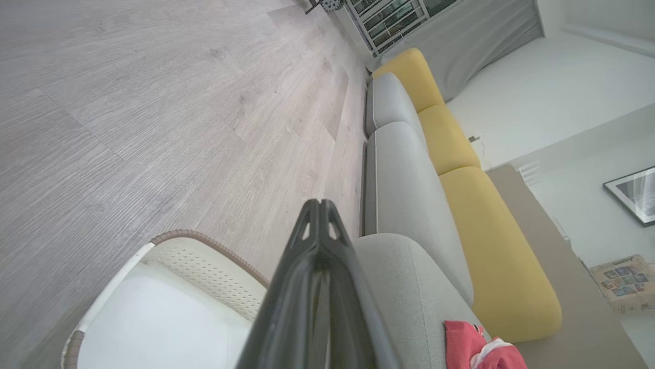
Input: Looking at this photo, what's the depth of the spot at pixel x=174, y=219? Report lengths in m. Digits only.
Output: 0.51
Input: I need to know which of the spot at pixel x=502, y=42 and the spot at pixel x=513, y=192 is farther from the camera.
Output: spot at pixel x=502, y=42
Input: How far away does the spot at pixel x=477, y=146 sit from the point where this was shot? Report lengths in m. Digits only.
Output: 2.33
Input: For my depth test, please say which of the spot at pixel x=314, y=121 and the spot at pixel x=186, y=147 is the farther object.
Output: spot at pixel x=314, y=121
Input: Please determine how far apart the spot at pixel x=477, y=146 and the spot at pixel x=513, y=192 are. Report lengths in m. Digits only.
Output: 0.68
